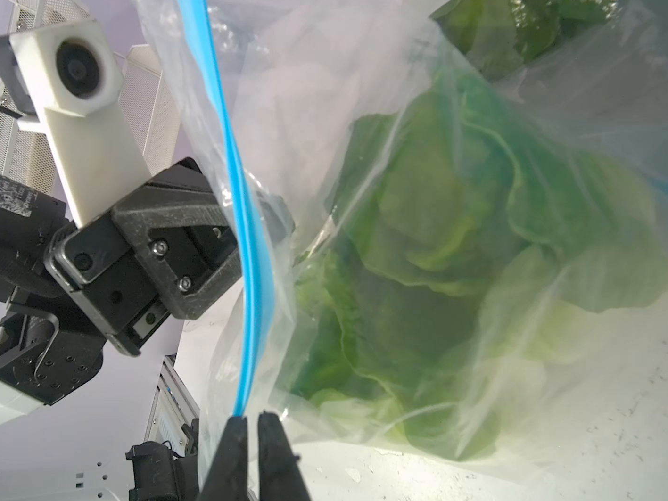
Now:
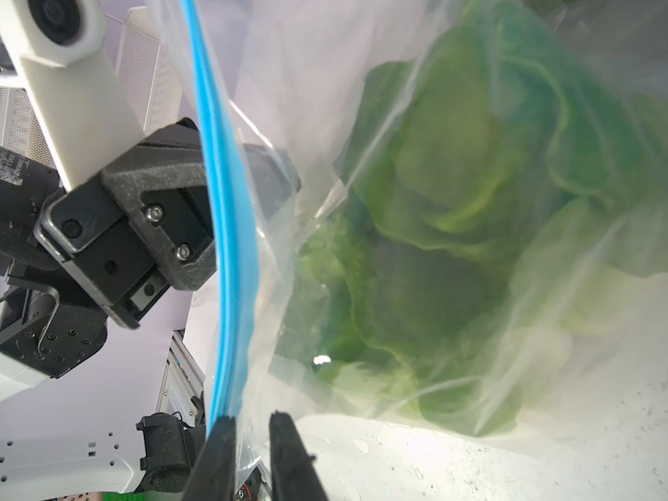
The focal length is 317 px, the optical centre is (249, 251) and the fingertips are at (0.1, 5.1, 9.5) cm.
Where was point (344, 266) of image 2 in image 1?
[333, 298]
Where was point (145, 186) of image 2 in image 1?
[153, 223]
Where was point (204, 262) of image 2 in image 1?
[205, 293]
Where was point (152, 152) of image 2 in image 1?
[160, 193]
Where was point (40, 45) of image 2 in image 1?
[64, 99]
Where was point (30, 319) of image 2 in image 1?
[28, 346]
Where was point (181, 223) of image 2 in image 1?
[184, 256]
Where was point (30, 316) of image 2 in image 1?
[28, 342]
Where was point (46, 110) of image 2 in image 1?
[64, 153]
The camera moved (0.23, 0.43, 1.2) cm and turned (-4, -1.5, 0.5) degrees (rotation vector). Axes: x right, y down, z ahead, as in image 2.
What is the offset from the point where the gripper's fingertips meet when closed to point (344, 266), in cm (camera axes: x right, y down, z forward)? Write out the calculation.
Same point in image 1: (333, 298)
Lens distortion: small, but non-square pixels can throw off triangulation
Depth ≈ 13.4 cm
Right of the camera = (x - centre x) * depth / focal length = (344 - 249) * 13.4 / 317 = 4.0 cm
Down from the camera = (y - centre y) * depth / focal length = (266 - 251) * 13.4 / 317 = 0.6 cm
From the fingertips = (right, down, depth) - fingertips = (4.0, 0.6, 13.4) - (0.1, 5.1, 9.5) = (3.9, -4.5, 3.9) cm
Between the fingers? no
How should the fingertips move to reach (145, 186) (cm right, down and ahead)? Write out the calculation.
Same point in image 1: (153, 223)
Lens distortion: small, but non-square pixels can throw off triangulation
Depth ≈ 13.1 cm
Right of the camera ≈ -4.3 cm
Down from the camera ≈ -2.5 cm
From the fingertips = (right, down, depth) - fingertips = (-4.3, -2.5, 13.1) - (0.1, 5.1, 9.5) = (-4.4, -7.6, 3.6) cm
Between the fingers? no
